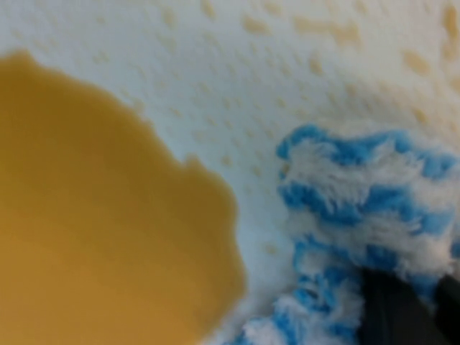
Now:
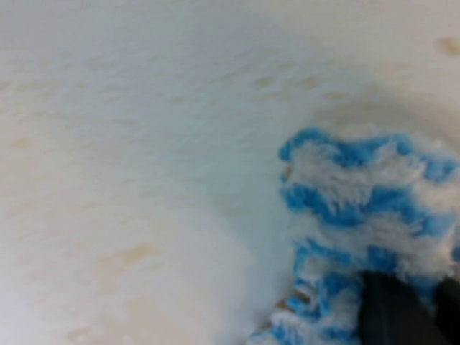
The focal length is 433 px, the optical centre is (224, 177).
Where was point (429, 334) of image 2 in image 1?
on the gripper
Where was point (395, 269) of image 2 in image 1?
on the gripper
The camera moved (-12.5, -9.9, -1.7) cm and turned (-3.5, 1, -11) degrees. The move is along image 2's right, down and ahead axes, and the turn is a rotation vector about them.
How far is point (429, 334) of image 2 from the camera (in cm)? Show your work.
In image 1: it moves with the camera, so can't triangulate
Depth ~ 8.0 cm
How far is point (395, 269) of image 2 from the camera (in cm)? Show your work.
In image 1: it moves with the camera, so can't triangulate
Depth ~ 10.4 cm
